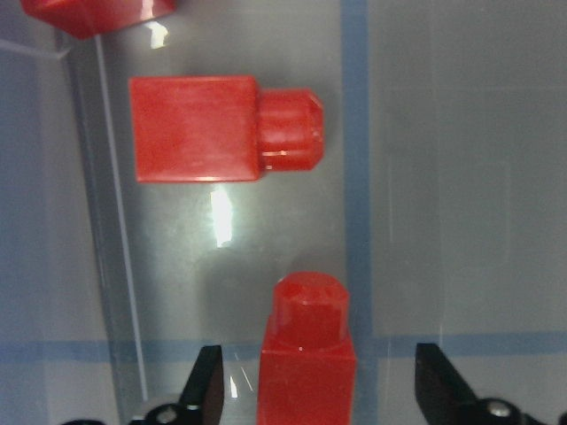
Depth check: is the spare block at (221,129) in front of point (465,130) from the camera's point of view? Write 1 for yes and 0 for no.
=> 1
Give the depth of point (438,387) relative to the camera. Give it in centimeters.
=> About 12.5 centimeters from the camera.
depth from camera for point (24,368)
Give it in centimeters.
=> The depth is 16.7 centimeters.
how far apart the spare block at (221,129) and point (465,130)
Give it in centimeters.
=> My estimate is 9.1 centimeters.
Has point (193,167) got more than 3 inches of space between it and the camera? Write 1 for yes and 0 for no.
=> 1
